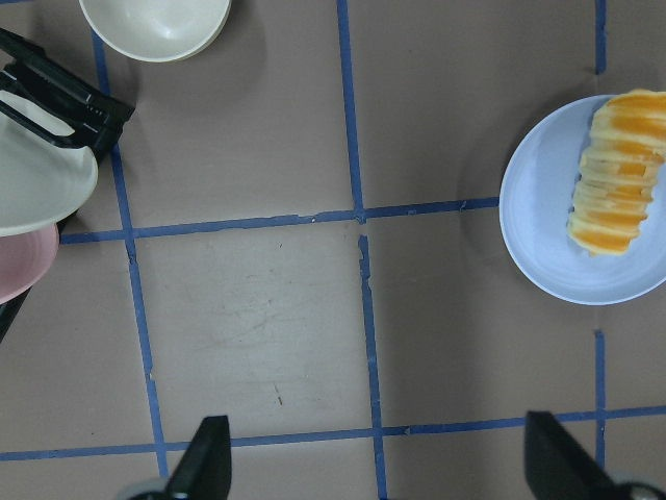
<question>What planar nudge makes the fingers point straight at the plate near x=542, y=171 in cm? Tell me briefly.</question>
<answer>The offset is 18.9 centimeters right and 10.0 centimeters up.</answer>
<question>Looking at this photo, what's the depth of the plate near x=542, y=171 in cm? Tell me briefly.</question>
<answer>The depth is 47.6 centimeters.</answer>
